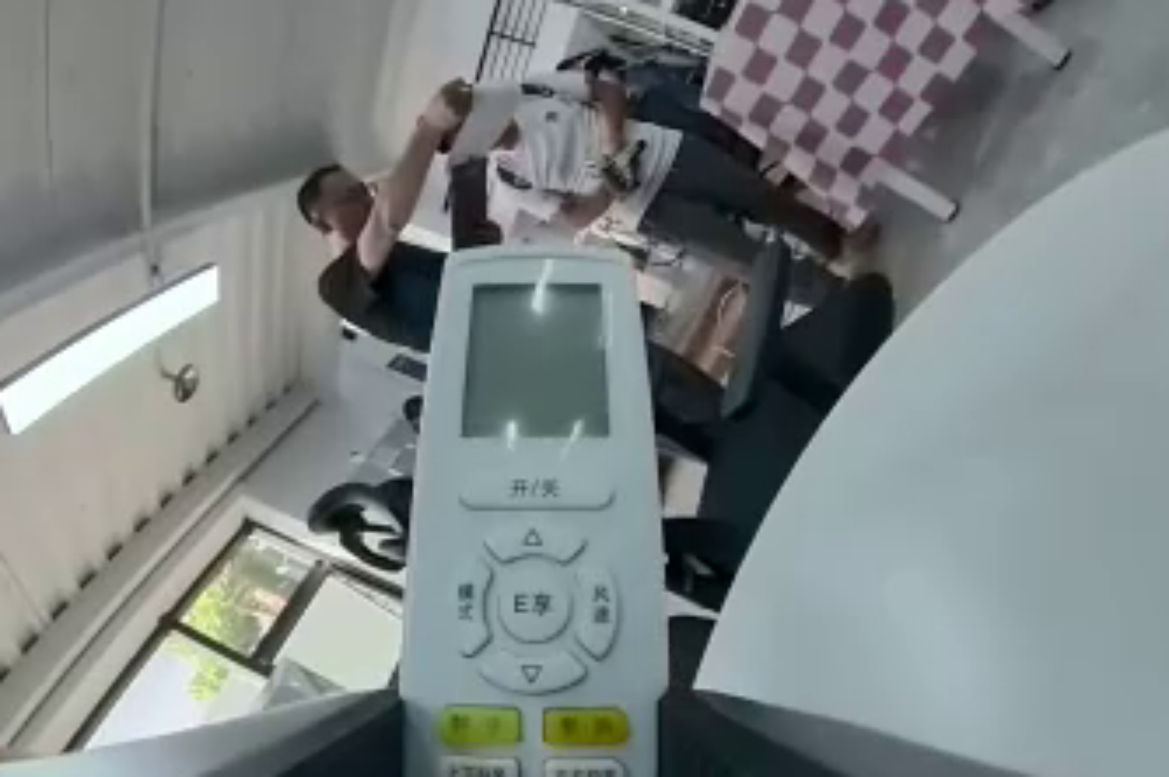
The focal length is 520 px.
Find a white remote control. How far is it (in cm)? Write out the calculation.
Pixel: (530, 568)
Opposite edges: (408, 592), (664, 597)
Span in pixels = sqrt((664 - 408)^2 + (597 - 592)^2) = 256 px
Real span ≈ 4.8 cm
Distance = focal length * real span / span in pixels = 520 * 4.8 / 256 = 9.8 cm
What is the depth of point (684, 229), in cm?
154.7
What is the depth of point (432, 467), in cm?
10.2
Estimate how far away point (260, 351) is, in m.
3.600
